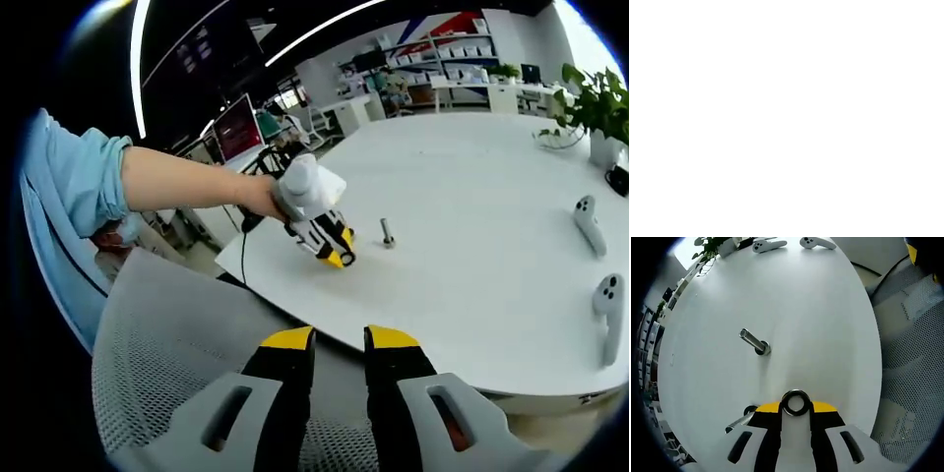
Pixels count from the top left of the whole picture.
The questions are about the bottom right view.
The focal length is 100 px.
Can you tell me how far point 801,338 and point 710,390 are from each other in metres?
0.189

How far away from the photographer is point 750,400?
13.0 centimetres

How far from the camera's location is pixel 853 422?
0.368 feet

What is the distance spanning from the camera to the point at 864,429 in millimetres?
106

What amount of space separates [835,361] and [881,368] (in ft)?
0.294

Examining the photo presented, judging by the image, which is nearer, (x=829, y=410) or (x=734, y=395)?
(x=829, y=410)

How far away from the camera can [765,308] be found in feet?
0.522

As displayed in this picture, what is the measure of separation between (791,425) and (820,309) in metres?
0.179

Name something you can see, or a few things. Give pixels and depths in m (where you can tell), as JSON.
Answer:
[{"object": "washer", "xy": [796, 403], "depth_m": 0.125}, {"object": "potted plant", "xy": [711, 246]}, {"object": "threaded stud", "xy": [754, 341], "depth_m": 0.100}, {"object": "grey mesh chair", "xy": [910, 360]}, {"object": "big white round table", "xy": [827, 325], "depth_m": 0.145}]

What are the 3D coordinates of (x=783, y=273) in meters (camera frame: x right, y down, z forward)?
(-0.025, -0.185, 0.179)

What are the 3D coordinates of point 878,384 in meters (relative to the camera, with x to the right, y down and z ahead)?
(0.135, 0.047, 0.120)

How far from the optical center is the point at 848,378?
0.127 metres

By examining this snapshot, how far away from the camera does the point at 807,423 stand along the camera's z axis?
11.9 cm

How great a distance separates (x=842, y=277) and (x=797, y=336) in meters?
0.192

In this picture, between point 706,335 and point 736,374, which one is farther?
point 706,335

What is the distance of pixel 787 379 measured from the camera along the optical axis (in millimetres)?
133

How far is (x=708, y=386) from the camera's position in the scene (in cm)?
13.9
